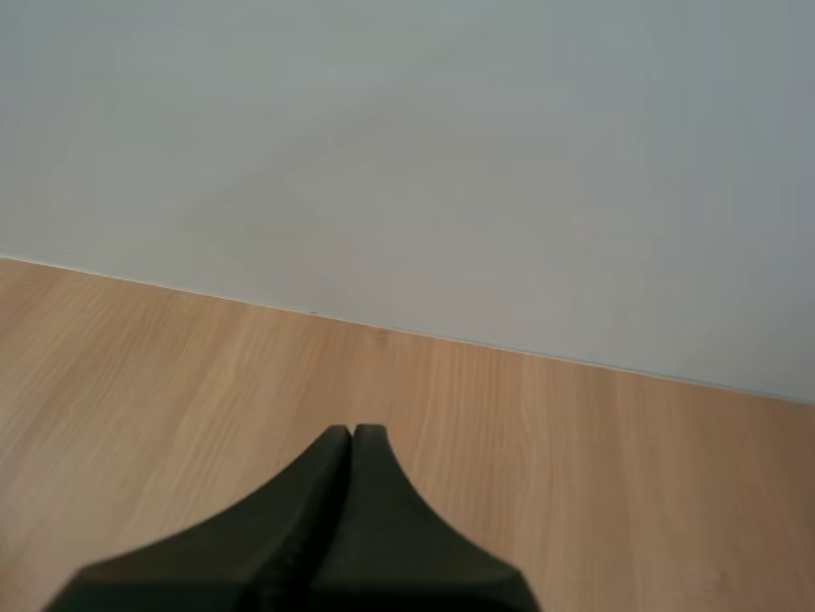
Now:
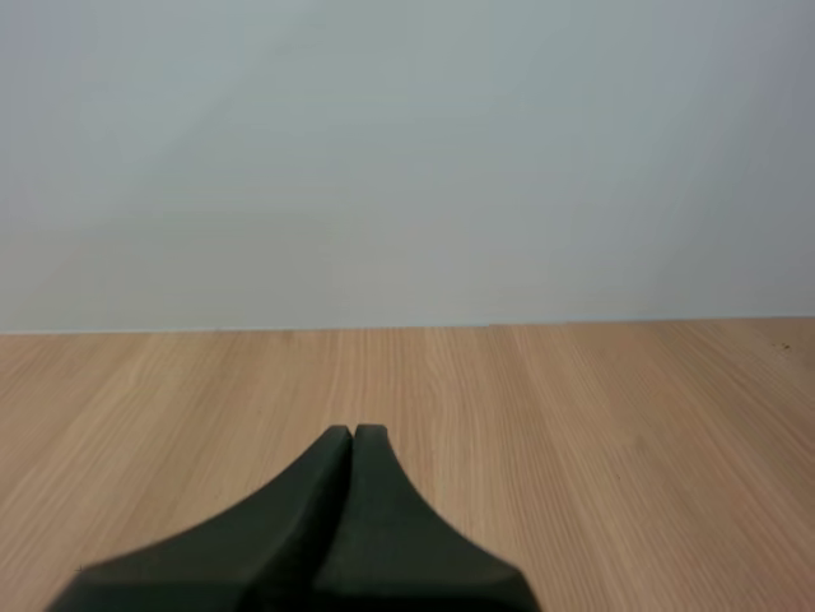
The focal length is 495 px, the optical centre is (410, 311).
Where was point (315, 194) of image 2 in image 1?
[437, 222]
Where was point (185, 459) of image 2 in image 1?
hidden
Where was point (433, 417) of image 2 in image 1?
[518, 492]
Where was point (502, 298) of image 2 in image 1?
[614, 346]
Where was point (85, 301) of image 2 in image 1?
[187, 267]
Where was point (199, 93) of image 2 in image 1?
[323, 102]
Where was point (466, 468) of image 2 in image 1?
[542, 570]
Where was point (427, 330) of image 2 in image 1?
[525, 359]
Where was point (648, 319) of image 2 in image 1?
[769, 393]
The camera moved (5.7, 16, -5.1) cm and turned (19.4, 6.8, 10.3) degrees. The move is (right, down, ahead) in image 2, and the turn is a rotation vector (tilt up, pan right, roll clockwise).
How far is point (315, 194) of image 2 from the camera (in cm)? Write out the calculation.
Same point in image 1: (437, 222)
Lens distortion: small
Corrected for the turn = (437, 222) rotated by (-19.4, -6.8, -10.3) degrees = (377, 392)
Shift in y = 392 - 194 = 198 px
Pixels from centre = 392 - 311 = 81 px
Depth = (focal length * move down - pixels from centre * move ahead) / shift = (495 * 16 - 81 * (-5.1)) / 198 = (7920 - (-413.1)) / 198 = 8333.1 / 198 = 42.1 cm
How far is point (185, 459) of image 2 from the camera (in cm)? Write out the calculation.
Same point in image 1: hidden, so can't triangulate
Depth ≈ 33.0 cm
